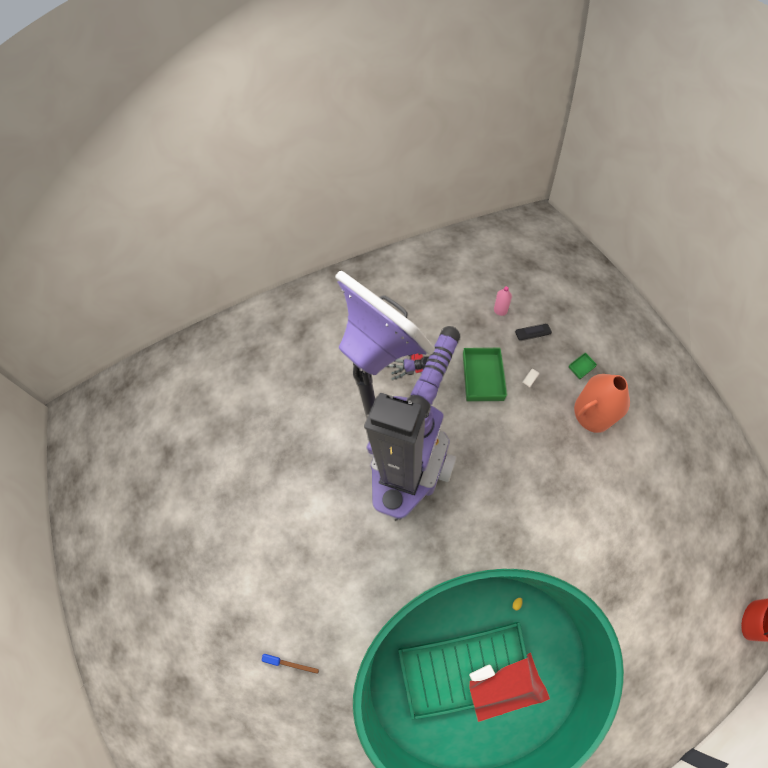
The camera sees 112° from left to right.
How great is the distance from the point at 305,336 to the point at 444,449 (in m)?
1.265

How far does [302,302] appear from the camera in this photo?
9.050 feet

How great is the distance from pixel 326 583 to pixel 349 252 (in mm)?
2303

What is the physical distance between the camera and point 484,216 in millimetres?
3111

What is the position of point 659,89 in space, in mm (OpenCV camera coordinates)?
(1743, -1864, 1533)

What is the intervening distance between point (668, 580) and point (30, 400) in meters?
4.708

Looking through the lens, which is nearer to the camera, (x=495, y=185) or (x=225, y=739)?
(x=225, y=739)

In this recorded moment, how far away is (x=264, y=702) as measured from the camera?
5.020ft

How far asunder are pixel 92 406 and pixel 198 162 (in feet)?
6.587

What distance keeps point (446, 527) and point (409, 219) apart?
222.6 cm

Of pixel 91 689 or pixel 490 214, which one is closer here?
pixel 91 689

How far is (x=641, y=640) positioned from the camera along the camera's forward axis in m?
1.515

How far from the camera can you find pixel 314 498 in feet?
6.831

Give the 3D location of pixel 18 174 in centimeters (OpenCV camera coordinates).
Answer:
(-194.3, -111.4, 120.9)

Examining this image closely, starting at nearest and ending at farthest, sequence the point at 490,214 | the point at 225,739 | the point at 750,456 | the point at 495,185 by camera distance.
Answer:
the point at 225,739
the point at 750,456
the point at 495,185
the point at 490,214

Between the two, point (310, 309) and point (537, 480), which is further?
point (310, 309)

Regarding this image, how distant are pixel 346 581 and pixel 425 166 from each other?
2.690 meters

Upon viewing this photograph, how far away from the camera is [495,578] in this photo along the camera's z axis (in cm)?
178.5

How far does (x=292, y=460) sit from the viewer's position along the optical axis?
7.206ft

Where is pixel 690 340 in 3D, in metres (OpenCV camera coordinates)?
(2.289, -0.325, 2.288)

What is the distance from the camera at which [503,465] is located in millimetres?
2096

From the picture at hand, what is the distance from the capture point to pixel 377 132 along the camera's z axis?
83.15 inches

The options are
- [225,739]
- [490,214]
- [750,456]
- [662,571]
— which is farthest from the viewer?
[490,214]
